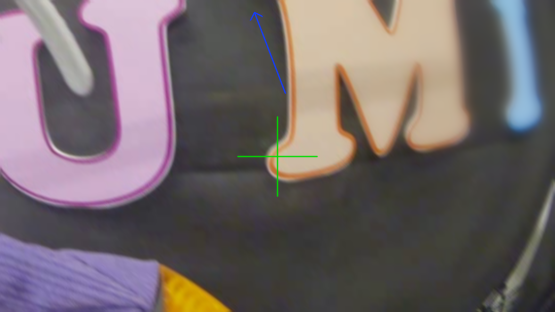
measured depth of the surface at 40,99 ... 0.292 m
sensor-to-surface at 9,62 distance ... 0.270 m
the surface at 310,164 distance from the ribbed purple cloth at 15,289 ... 0.344 m
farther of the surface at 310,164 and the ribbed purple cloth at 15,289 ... The surface at 310,164
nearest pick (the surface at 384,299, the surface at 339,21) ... The surface at 339,21
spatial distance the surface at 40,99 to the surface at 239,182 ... 0.257 m
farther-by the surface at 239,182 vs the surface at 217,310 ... 0.271 m
